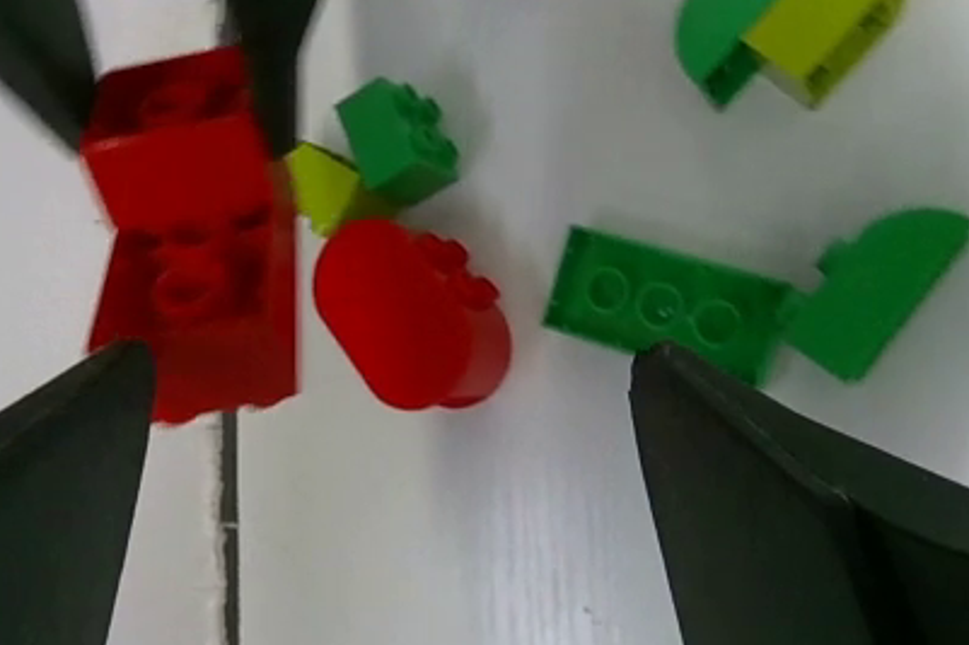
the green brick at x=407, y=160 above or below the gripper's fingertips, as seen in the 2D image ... above
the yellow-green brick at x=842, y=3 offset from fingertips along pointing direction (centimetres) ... 12
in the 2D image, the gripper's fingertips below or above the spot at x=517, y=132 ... below
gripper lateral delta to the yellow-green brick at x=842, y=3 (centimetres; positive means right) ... 11
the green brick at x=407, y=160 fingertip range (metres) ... 0.15
